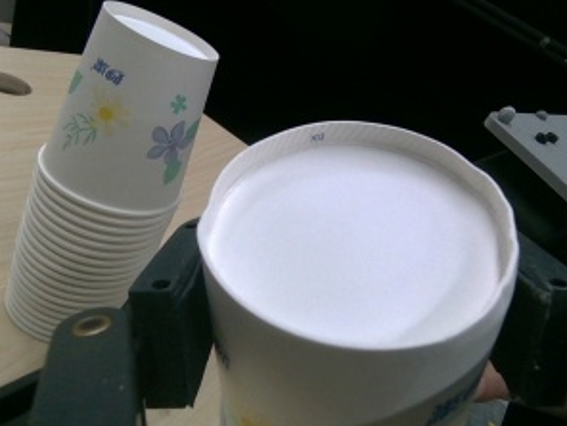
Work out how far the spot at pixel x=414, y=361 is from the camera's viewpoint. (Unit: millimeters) 60mm.
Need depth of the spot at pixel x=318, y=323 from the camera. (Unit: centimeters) 6.3cm.
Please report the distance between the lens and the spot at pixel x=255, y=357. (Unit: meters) 0.069m.
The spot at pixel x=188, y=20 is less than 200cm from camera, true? Yes.
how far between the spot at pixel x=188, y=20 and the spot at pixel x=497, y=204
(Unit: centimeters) 123.5cm.
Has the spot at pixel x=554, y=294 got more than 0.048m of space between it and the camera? Yes.
